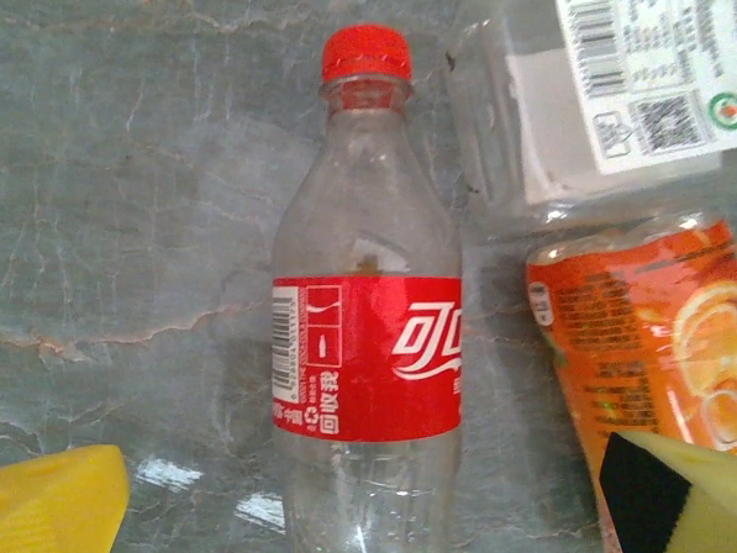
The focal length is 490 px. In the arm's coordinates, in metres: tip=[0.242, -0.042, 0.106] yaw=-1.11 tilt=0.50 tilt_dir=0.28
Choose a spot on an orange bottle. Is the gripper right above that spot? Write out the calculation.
Orange bottle: at (658, 338)
Spot straight below the gripper: (349, 411)
Offset right in the image ≈ 0.089 m
Offset up in the image ≈ 0.018 m
Image right, in the arm's axes = (cos(yaw), sin(yaw)) = (cos(-1.11), sin(-1.11)) = (0.445, -0.896)
Image up, in the arm's axes = (-sin(yaw), cos(yaw)) = (0.896, 0.445)
Move = offset right · image right + offset up · image up = 0.089 · (0.445, -0.896) + 0.018 · (0.896, 0.445) = (0.056, -0.072) m
Goal = tip + move = (0.242, -0.042) + (0.056, -0.072) = (0.298, -0.114) m
Length of the move = √(0.056² + (-0.072)²) = 0.091 m
Lined up (within 0.02 m)? 0.091 ≥ 0.02, so no
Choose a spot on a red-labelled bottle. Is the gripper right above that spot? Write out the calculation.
Red-labelled bottle: at (364, 352)
Spot straight below the gripper: (349, 411)
Offset right in the image ≈ 0.005 m
Offset up in the image ≈ 0.017 m
Image right, in the arm's axes = (cos(yaw), sin(yaw)) = (cos(-1.11), sin(-1.11)) = (0.445, -0.896)
Image up, in the arm's axes = (-sin(yaw), cos(yaw)) = (0.896, 0.445)
Move = offset right · image right + offset up · image up = 0.005 · (0.445, -0.896) + 0.017 · (0.896, 0.445) = (0.017, 0.003) m
Goal = tip + move = (0.242, -0.042) + (0.017, 0.003) = (0.259, -0.039) m
Length of the move = √(0.017² + 0.003²) = 0.017 m
Lined up (within 0.02 m)? 0.017 < 0.02, so yes
